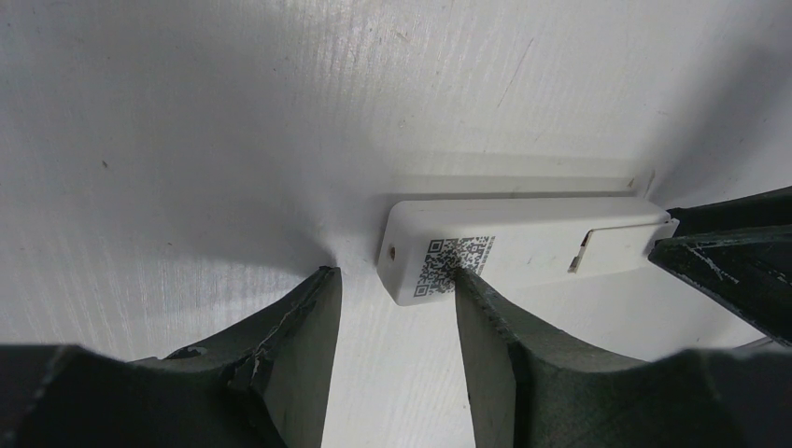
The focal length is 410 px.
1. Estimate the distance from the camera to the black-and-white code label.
143 mm
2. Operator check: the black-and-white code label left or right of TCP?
right
